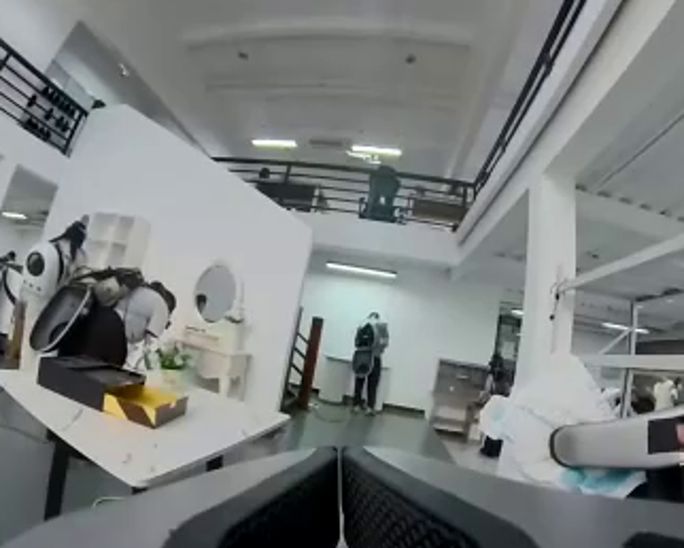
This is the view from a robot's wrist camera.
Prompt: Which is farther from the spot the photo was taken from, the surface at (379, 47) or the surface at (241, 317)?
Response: surface at (379, 47)

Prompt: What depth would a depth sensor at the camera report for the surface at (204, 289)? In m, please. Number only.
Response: 2.98

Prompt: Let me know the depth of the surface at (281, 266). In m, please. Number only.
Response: 2.97

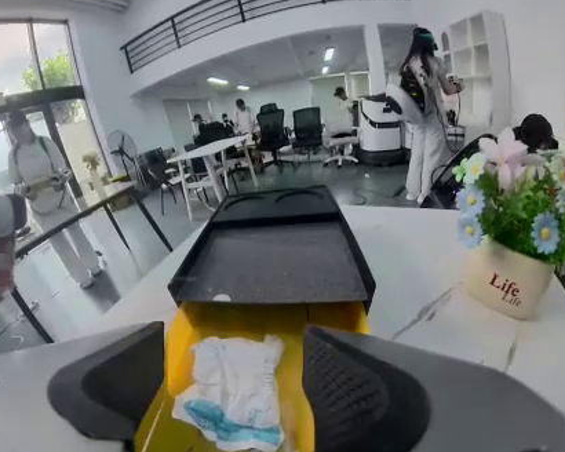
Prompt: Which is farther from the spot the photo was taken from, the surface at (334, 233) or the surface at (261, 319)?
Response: surface at (334, 233)

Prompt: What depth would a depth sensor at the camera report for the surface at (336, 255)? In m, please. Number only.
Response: 0.24

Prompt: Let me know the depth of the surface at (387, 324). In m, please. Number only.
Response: 0.23

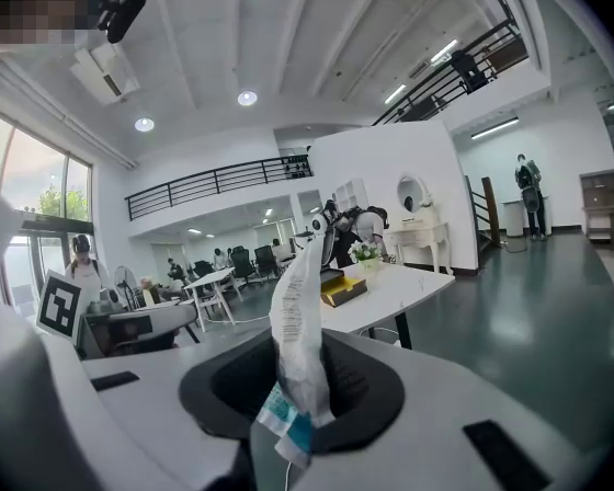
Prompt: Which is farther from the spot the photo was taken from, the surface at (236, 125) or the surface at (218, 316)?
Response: surface at (236, 125)

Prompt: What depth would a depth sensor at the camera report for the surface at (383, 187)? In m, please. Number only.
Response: 2.74

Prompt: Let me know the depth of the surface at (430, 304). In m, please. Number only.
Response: 1.55

